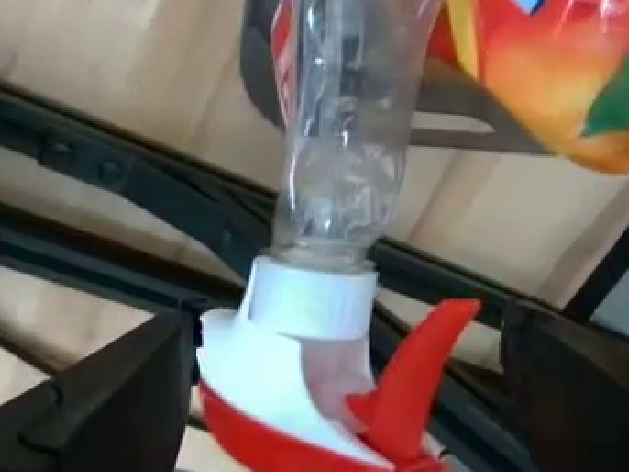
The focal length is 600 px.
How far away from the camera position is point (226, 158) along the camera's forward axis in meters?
0.274

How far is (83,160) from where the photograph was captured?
0.239m

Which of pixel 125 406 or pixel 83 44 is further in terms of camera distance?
pixel 83 44

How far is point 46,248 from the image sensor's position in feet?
0.876

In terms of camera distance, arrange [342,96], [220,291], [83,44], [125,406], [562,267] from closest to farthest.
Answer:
1. [125,406]
2. [342,96]
3. [83,44]
4. [220,291]
5. [562,267]

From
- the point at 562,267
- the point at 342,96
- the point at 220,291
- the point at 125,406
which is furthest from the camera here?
the point at 562,267

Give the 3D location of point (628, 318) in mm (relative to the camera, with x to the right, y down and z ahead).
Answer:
(181, 47, 347)

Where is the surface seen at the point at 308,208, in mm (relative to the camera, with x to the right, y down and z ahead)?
(-1, -7, 147)

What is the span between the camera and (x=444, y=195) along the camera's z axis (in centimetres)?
30.2

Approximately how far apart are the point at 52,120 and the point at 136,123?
3.6 centimetres

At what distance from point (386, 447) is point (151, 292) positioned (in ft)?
0.588

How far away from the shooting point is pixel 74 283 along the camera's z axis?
0.275 metres

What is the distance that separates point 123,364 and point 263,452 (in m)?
0.077

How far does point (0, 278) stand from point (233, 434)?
18.9 cm

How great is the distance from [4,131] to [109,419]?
20.2cm

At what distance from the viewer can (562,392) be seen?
88 millimetres

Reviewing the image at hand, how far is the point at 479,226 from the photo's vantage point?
1.038 ft

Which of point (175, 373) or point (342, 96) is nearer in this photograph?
point (175, 373)

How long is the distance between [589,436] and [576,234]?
273mm

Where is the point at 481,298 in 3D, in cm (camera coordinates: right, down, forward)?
(8.9, 3.3, 32.1)

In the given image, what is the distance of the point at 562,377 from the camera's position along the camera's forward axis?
88mm

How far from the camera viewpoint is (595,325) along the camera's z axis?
354mm

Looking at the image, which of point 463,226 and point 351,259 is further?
point 463,226
